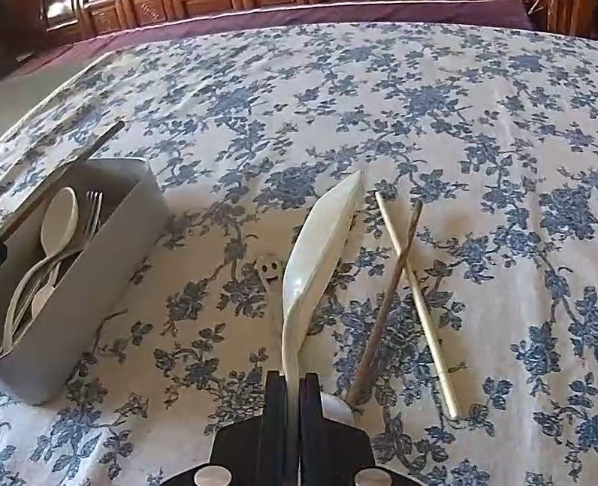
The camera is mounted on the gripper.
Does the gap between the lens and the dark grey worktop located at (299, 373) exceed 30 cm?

Not in view.

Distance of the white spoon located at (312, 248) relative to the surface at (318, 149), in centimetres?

29.2 cm.

